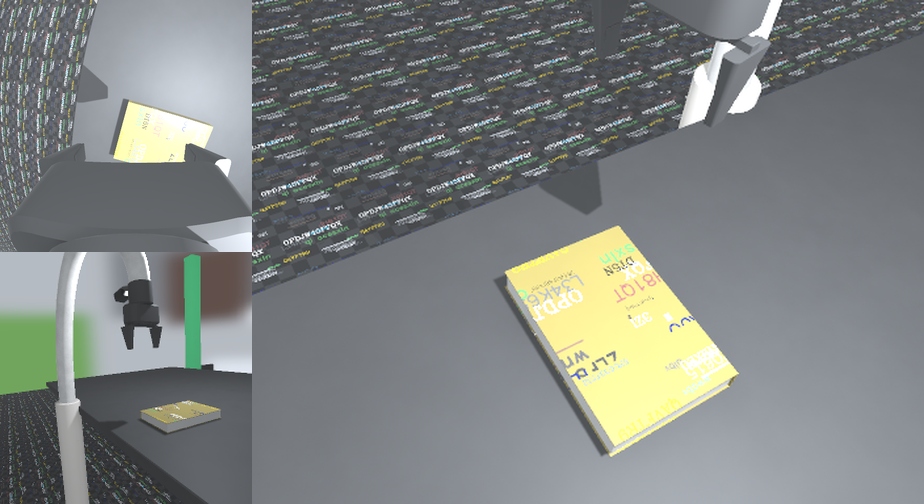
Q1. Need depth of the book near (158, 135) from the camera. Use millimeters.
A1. 338

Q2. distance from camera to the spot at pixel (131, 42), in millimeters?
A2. 305

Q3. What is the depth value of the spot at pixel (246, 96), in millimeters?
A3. 320

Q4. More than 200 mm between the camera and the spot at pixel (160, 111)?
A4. yes

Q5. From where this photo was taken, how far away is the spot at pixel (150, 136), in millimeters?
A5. 339

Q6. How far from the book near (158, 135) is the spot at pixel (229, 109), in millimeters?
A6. 175

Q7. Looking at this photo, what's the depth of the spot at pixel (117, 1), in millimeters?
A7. 278

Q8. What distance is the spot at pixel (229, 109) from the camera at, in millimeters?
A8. 334

